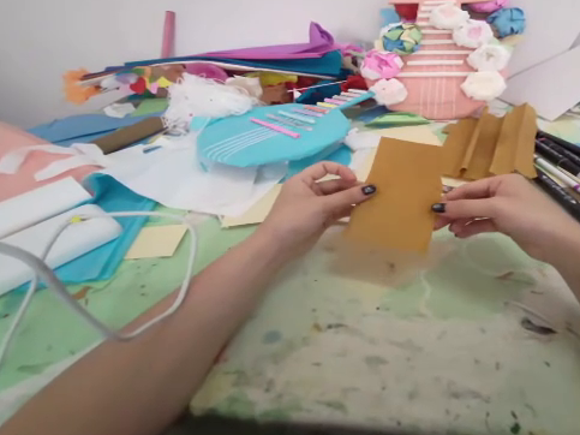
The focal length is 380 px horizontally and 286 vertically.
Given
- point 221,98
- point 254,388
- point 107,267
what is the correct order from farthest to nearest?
point 221,98 → point 107,267 → point 254,388

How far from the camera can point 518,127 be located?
47.5 centimetres

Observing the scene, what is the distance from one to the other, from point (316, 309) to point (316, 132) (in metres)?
0.288

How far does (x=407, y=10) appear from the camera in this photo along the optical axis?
57.5 cm

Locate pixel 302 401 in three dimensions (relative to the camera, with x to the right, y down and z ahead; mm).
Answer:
(15, 160, 317)

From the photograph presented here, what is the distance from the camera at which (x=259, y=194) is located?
49.6 centimetres

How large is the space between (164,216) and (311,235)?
218mm

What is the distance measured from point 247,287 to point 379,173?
0.541 feet

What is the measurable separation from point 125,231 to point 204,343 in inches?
8.74

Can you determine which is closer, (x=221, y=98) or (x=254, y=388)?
(x=254, y=388)

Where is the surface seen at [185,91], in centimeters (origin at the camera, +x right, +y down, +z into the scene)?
(-17.7, -28.1, 64.8)

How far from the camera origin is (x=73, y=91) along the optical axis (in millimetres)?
888

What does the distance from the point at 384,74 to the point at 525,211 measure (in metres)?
0.434

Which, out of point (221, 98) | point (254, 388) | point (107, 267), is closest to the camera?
point (254, 388)

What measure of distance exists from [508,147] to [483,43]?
254 millimetres

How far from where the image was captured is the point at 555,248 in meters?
0.260

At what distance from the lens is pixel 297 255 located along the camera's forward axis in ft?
1.207

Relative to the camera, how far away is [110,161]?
1.954 feet

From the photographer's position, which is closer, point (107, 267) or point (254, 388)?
point (254, 388)

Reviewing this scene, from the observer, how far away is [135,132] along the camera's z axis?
0.678m

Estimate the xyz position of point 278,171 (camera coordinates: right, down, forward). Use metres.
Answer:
(-0.016, -0.081, 0.525)

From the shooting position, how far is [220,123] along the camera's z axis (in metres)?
0.606
